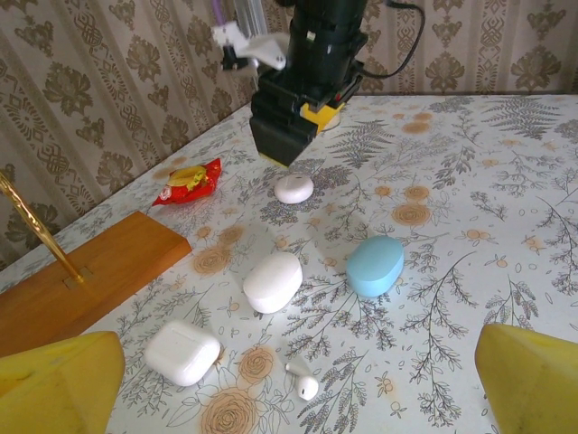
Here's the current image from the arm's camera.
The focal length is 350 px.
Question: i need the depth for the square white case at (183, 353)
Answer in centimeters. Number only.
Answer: 26.7

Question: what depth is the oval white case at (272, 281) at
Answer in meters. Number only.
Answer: 0.302

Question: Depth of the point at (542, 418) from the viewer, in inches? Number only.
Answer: 2.7

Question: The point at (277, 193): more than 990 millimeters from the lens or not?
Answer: No.

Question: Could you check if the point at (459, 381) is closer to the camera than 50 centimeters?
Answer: Yes.

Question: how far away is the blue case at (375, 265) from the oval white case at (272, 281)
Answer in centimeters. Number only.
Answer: 8.8

